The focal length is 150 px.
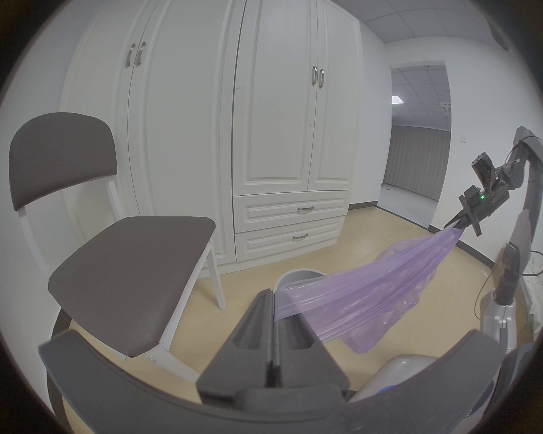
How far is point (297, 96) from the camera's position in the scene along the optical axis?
542 millimetres

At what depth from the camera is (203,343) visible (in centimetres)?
42.1

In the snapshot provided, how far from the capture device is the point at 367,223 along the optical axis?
152.7cm

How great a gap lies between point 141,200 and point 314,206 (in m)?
0.844

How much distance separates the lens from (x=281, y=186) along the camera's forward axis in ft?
2.287

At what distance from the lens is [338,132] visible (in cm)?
70.9

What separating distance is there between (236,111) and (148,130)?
13.09 inches

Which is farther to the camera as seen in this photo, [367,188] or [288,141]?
[367,188]

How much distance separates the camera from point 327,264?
89.2cm

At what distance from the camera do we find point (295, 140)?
63.1 cm

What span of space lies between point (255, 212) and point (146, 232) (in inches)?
18.14

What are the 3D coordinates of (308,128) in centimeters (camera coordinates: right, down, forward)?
(18.4, -43.1, 63.3)

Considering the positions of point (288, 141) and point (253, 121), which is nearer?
point (253, 121)

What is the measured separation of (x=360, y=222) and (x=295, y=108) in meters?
1.472

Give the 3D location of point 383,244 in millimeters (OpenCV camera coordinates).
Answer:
(1018, 241, 1123)

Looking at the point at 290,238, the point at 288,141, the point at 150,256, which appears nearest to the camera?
the point at 150,256

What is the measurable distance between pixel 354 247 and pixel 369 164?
137.9cm

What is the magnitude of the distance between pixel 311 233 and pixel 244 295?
54.6 centimetres

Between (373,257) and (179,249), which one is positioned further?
(373,257)

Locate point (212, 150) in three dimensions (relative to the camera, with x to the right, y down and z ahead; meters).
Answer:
(-0.224, -0.257, 0.509)

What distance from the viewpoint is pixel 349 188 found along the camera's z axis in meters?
0.917

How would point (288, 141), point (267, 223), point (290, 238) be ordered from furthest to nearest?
point (290, 238) > point (267, 223) > point (288, 141)

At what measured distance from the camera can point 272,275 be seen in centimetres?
79.7
